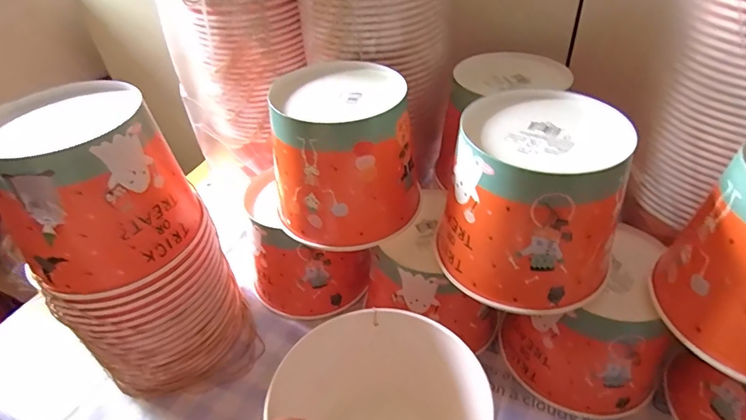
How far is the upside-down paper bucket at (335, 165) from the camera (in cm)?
46.1
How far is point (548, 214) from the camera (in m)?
0.329
